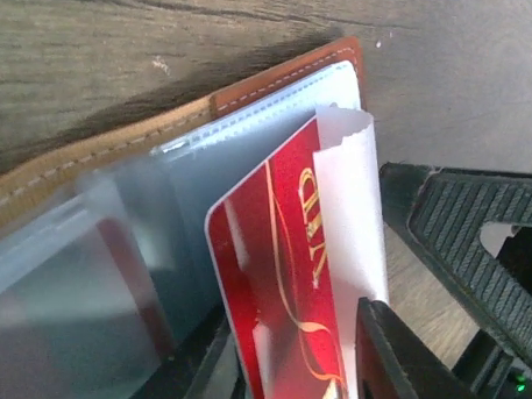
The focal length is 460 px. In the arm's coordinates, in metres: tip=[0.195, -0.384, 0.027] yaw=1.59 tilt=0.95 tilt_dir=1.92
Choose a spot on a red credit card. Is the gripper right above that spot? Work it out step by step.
Red credit card: pixel (276, 287)
Going straight down, the gripper lands at: (291, 325)
Error right in the image ~ -0.004 m
Error up in the image ~ 0.010 m
Image right, in the arm's axes = (cos(yaw), sin(yaw)) = (cos(1.59), sin(1.59)) = (-0.019, 1.000)
Image up, in the arm's axes = (-sin(yaw), cos(yaw)) = (-1.000, -0.019)
Move = error right * image right + error up * image up = -0.004 * (-0.019, 1.000) + 0.010 * (-1.000, -0.019) = (-0.010, -0.004) m
New position = tip + move = (0.195, -0.384) + (-0.010, -0.004) = (0.185, -0.388) m
Length of the move = sqrt((-0.010)**2 + (-0.004)**2) = 0.011 m
Lined up (within 0.02 m)? 0.011 < 0.02, so yes
